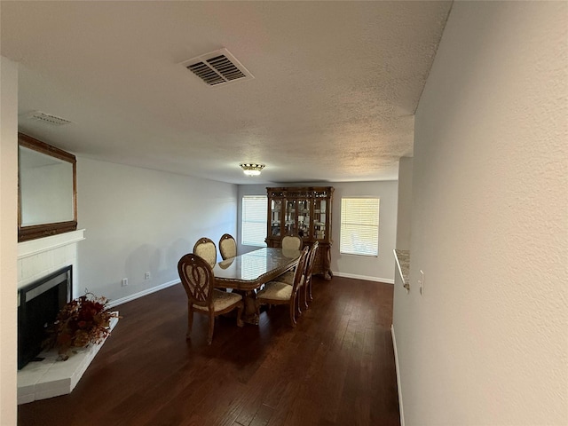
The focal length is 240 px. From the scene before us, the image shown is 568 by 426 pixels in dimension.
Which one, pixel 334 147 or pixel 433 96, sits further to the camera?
pixel 334 147

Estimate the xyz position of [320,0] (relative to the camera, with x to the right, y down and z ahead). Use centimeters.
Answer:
(11, -64, 73)

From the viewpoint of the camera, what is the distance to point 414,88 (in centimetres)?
125

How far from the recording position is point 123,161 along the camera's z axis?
350cm

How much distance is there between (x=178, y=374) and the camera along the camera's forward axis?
220cm

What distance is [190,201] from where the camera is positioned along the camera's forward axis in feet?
16.6

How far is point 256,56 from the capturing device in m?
1.00

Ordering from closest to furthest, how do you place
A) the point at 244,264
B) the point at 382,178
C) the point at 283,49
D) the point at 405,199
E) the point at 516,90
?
the point at 516,90, the point at 283,49, the point at 405,199, the point at 244,264, the point at 382,178

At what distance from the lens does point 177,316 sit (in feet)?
11.1

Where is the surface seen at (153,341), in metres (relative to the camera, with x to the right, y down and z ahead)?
(-1.49, 1.47, 2.74)

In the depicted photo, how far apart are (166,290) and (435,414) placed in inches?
178

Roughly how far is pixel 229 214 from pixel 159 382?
444cm

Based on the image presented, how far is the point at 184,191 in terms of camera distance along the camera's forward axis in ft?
16.1

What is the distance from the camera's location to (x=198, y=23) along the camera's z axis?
2.73ft

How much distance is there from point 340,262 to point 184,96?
191 inches

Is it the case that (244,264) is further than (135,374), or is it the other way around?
(244,264)

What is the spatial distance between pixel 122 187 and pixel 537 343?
4.52 meters

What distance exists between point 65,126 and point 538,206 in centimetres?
278

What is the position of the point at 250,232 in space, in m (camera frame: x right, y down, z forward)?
(-0.90, 0.54, 6.45)

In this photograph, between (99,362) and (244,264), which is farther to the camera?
(244,264)

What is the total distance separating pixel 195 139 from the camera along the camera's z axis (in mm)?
2223

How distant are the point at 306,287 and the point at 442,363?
321 cm

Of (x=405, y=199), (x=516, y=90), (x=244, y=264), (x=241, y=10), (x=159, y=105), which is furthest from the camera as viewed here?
(x=244, y=264)
